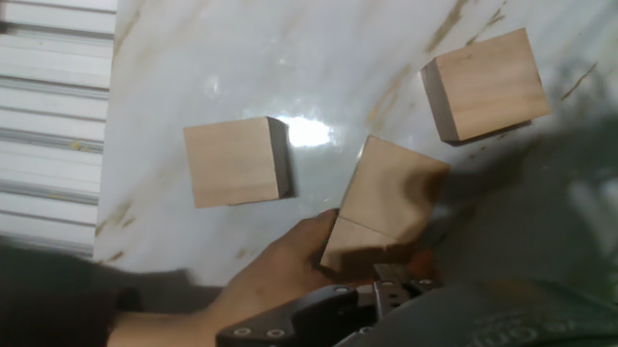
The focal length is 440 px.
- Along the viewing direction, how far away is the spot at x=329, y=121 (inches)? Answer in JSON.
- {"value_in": 14.1}
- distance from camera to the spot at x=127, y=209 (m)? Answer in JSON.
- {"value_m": 0.376}
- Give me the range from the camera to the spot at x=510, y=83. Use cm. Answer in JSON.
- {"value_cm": 28.7}
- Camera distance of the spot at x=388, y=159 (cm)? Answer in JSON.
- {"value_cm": 29.7}
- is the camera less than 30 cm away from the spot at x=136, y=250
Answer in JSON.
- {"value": false}
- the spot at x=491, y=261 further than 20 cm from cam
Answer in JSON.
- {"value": true}
